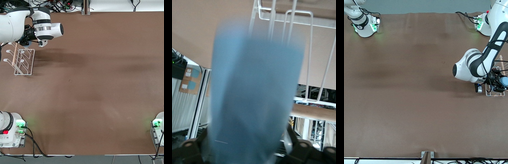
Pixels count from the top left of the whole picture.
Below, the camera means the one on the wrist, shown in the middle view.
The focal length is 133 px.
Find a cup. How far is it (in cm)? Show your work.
Position in the image: (253, 99)
Endpoints: (211, 91), (293, 98)
Size in the image = sqrt((293 - 211)^2 + (98 - 91)^2) = 82 px
Actual size: about 5.7 cm
Distance = focal length * actual size / size in the image = 133 * 5.7 / 82 = 9.2 cm
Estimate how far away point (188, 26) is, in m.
0.363
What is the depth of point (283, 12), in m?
0.241
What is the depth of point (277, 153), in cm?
10.3
